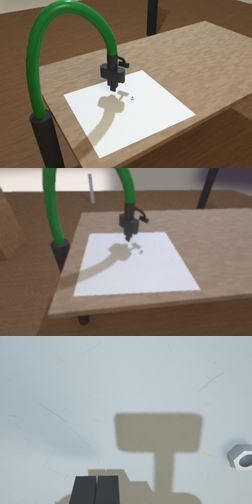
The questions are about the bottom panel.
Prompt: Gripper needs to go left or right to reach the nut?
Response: right

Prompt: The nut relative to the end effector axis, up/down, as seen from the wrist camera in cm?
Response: up: 0.6cm

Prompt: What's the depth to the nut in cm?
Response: 12.7cm

